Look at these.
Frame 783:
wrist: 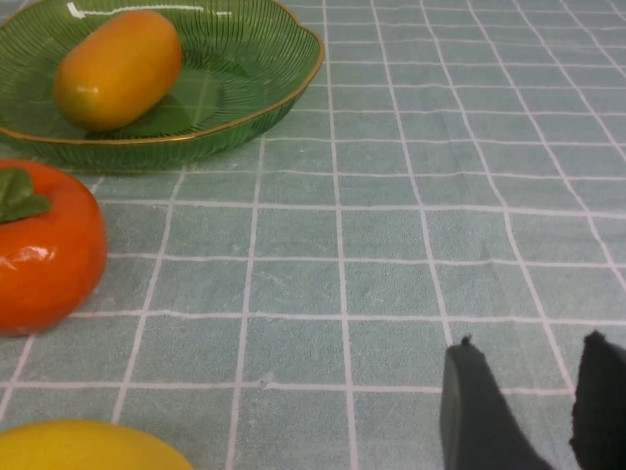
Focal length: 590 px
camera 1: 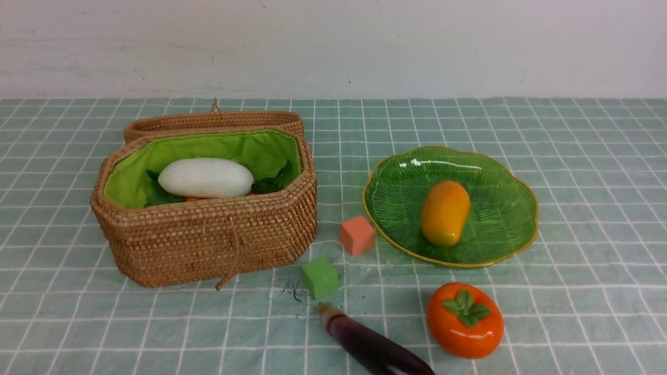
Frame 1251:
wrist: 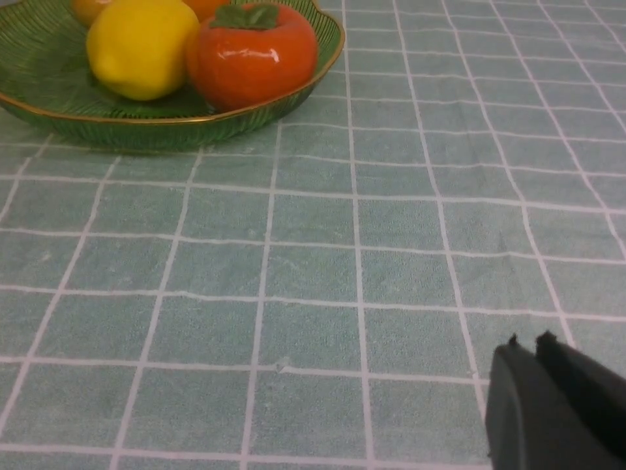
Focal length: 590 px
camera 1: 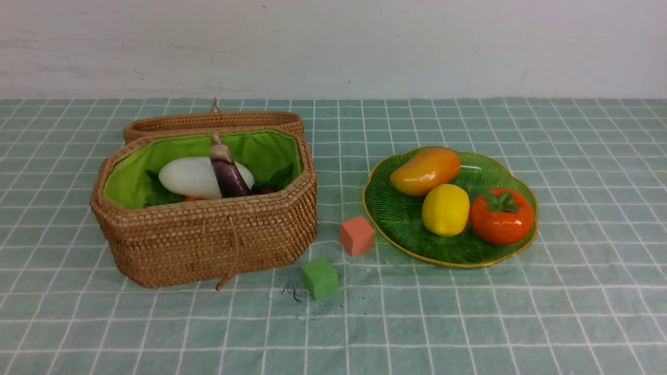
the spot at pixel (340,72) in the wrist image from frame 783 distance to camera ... 485 millimeters
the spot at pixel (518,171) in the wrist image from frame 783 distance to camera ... 385 millimeters
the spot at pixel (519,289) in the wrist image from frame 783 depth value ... 304 millimeters
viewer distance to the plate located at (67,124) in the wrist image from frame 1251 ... 332 millimeters
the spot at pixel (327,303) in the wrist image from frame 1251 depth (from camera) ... 285 millimeters
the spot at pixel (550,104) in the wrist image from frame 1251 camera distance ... 445 millimeters
